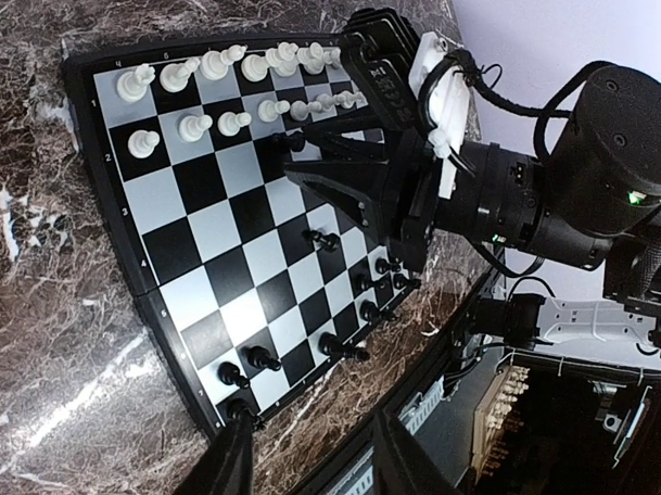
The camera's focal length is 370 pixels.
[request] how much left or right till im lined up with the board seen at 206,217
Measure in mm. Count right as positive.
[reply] -64
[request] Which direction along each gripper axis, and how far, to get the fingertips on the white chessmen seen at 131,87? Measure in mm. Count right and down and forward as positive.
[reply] [-98, -89, +133]
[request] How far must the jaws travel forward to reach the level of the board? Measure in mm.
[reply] 150
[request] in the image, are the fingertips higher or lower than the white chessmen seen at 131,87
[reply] lower
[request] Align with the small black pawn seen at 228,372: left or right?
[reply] left
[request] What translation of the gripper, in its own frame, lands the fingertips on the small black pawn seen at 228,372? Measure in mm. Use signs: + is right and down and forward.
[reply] [-54, +94, +116]
